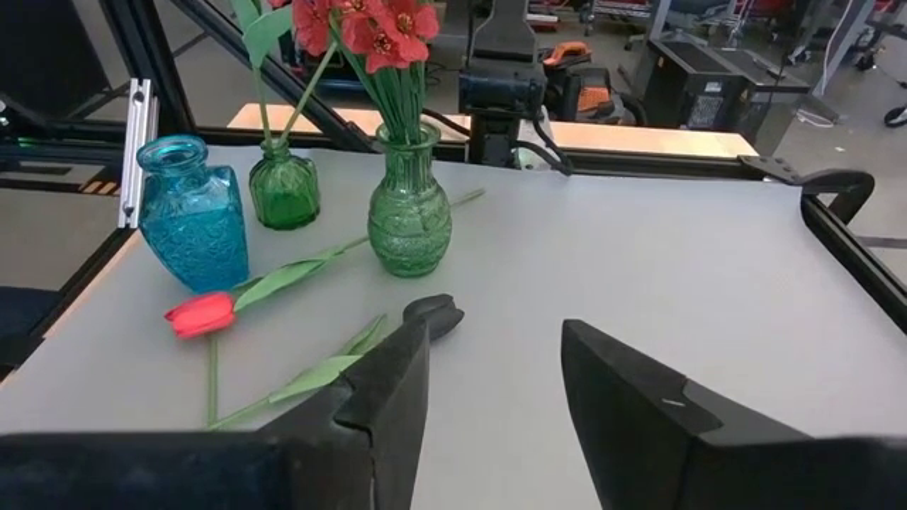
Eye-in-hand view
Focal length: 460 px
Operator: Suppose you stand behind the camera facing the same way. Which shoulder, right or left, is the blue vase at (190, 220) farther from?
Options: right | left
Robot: right
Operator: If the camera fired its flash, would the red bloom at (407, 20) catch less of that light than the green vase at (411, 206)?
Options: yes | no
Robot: no
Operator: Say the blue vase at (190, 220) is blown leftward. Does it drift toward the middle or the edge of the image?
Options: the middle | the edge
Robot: the edge
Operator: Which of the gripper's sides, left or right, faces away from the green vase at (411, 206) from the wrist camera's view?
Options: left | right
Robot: right
